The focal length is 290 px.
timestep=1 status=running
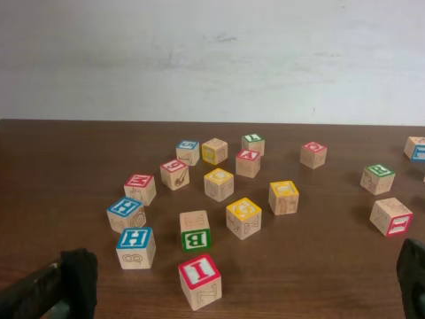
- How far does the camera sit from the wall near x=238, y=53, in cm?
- 55.9 cm
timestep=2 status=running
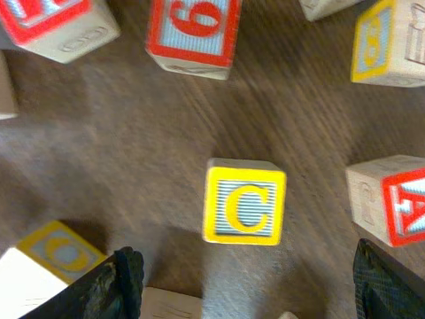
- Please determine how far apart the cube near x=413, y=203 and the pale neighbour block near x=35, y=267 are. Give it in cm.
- 14.9 cm
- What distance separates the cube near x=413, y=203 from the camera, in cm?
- 10.9 cm
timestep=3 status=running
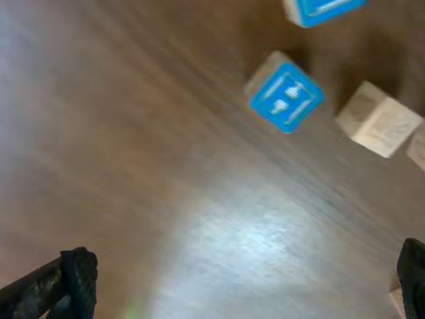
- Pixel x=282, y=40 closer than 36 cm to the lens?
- Yep
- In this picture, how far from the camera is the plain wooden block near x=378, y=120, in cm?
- 15.3 cm
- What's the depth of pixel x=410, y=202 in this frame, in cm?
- 22.2 cm
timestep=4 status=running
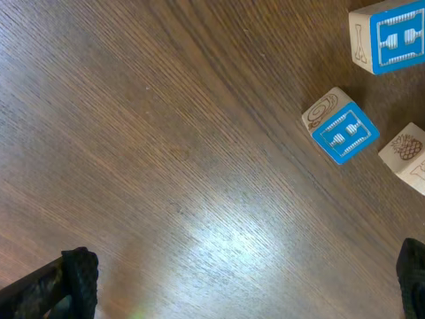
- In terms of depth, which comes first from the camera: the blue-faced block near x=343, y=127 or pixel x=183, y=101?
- The blue-faced block near x=343, y=127
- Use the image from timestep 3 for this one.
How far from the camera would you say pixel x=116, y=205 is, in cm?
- 23.2 cm
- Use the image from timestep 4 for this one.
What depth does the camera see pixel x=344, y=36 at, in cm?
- 16.2 cm
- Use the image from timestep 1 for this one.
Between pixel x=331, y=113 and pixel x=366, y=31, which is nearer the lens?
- Pixel x=366, y=31
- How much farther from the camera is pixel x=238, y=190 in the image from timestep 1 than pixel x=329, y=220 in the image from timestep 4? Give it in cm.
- 18.4 cm
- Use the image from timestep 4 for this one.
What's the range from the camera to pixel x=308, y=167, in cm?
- 20.7 cm
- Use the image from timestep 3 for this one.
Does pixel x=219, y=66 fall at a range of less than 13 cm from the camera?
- Nope
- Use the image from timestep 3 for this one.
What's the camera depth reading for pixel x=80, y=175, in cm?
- 21.8 cm
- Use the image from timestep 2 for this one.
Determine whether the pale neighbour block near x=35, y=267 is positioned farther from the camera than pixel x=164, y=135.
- Nope
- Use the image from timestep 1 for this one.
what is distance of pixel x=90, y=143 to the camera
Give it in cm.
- 56.9 cm
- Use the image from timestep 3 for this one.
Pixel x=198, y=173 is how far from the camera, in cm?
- 21.3 cm
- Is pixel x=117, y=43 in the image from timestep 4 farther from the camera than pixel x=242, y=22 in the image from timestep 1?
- Nope
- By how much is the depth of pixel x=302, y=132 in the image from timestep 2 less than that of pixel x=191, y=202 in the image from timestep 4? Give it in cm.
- 9.3 cm
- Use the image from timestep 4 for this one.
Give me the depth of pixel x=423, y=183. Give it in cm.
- 17.1 cm
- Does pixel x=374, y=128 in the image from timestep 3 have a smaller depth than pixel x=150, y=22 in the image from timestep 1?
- Yep
